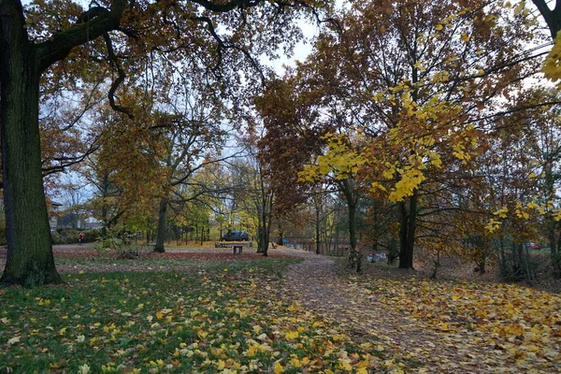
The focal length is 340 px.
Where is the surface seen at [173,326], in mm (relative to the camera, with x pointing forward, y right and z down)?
(4277, -1343, 1753)

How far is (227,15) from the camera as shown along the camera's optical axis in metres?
9.52

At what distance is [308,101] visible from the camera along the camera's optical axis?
1177cm

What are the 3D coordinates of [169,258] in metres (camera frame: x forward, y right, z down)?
(15.45, -5.02, 3.24)

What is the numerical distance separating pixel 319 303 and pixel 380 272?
5.86 m

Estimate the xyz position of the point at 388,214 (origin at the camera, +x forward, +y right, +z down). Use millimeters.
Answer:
(15664, 4961, 1267)

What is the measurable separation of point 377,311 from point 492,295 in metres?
3.29

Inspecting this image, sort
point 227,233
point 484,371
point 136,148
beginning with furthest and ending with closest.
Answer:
point 227,233 > point 136,148 > point 484,371

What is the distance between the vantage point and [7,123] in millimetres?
6438

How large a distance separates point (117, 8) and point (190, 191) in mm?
19830

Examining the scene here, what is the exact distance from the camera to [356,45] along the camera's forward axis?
11.6m

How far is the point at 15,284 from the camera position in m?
6.29

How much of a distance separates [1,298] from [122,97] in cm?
612

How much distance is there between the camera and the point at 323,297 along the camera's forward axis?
292 inches

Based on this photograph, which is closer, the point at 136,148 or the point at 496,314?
the point at 496,314

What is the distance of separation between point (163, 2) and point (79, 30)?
5.82ft

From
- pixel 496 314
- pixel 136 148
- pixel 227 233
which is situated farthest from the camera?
pixel 227 233

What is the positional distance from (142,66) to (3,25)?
2980 mm

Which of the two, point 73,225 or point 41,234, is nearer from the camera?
point 41,234

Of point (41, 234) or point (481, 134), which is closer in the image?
point (481, 134)

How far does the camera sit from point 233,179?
25438 millimetres

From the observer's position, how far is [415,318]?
602cm

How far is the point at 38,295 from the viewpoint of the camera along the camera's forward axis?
5637mm
